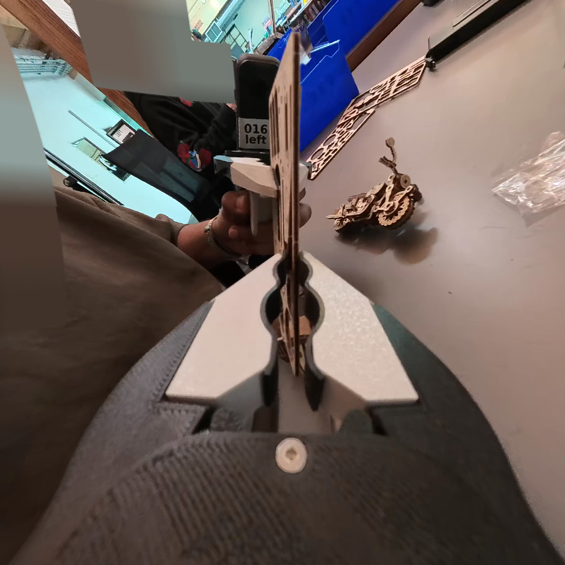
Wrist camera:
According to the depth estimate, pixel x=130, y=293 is 29 centimetres from the camera.
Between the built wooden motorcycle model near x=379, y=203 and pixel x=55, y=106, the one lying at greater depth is pixel x=55, y=106.
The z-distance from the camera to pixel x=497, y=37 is 32 centimetres.
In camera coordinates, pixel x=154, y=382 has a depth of 7 centimetres.
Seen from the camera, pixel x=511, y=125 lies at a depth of 24 centimetres.
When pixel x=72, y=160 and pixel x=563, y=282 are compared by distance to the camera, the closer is pixel x=563, y=282.
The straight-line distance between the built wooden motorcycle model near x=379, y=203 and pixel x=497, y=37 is 31 centimetres.
